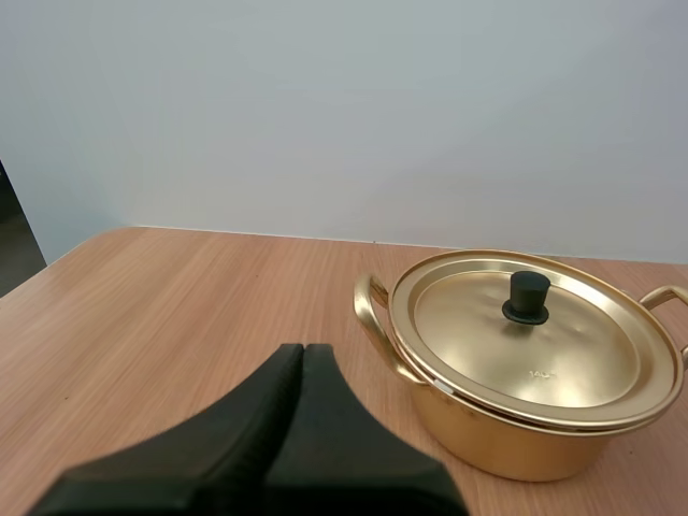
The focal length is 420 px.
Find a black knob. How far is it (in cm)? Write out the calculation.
Location: (524, 309)
Edge pixels: (525, 323), (527, 271)
Size in the image = sqrt((527 - 525)^2 + (323 - 271)^2) = 52 px
True size: about 3.2 cm
Depth = focal length * true size / size in the image = 420 * 3.2 / 52 = 25.8 cm
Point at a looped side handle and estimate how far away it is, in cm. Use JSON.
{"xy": [369, 289], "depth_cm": 26.0}
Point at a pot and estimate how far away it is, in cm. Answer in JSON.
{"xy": [529, 360], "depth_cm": 22.9}
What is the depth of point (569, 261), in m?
0.482
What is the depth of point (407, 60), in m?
0.403
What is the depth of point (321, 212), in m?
0.496
